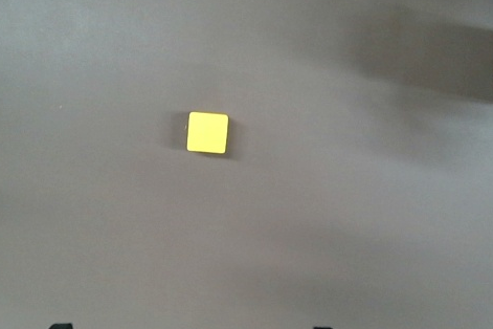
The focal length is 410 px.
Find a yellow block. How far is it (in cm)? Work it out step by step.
Pixel: (207, 127)
Edges: (187, 130), (226, 134)
Size in the image = √((226 - 187)² + (134 - 130)²) = 39 px
Physical size ≈ 5.0 cm
Depth = focal length · physical size / size in the image = 410 · 5.0 / 39 = 52.6 cm
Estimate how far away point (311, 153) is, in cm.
58.0
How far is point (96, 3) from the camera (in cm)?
53.2
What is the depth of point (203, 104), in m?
0.562
